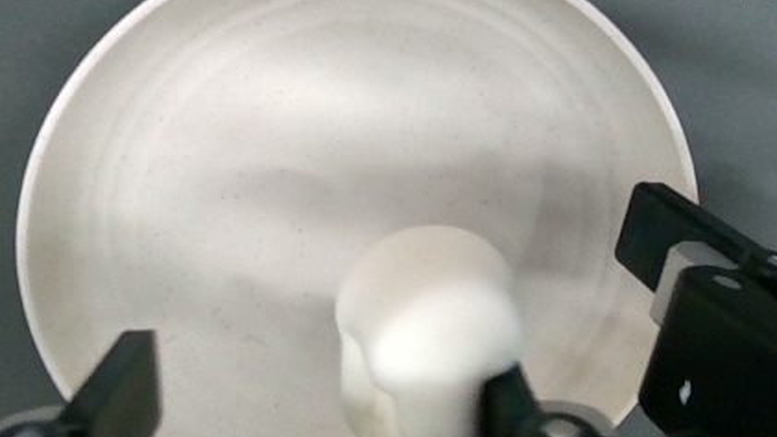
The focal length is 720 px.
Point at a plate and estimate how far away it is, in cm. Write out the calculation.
Location: (318, 166)
Edges: (49, 375), (652, 74)
Size in pixels = √((652 - 49)² + (375 - 74)²) = 674 px
Actual size ≈ 19.2 cm
Distance from the camera = focal length × actual size / size in pixels = 720 × 19.2 / 674 = 20.5 cm
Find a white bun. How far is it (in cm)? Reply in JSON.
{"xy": [429, 378], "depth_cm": 13.1}
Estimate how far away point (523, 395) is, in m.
0.127
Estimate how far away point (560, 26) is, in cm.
19.8
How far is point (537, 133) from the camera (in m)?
0.220
